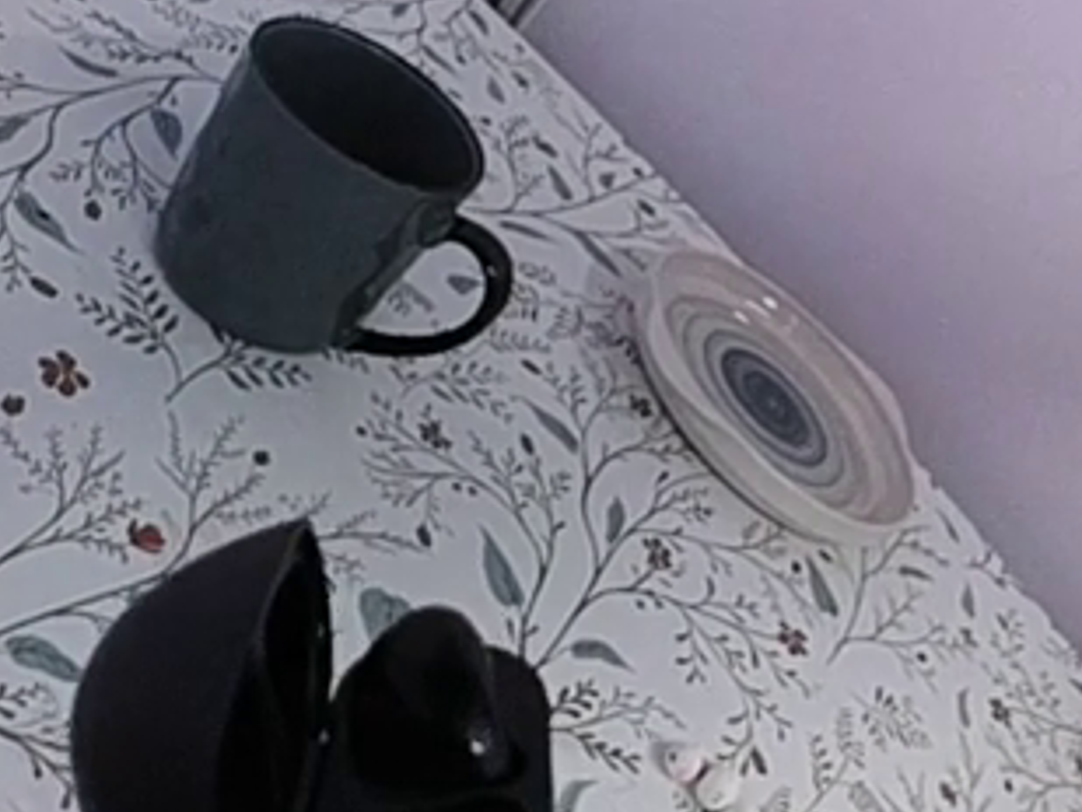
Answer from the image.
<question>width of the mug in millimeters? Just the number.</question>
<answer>115</answer>
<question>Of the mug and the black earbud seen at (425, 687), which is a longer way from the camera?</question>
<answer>mug</answer>
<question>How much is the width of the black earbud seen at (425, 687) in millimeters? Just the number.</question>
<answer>13</answer>
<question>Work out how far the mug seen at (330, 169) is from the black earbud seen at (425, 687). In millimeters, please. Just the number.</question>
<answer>273</answer>
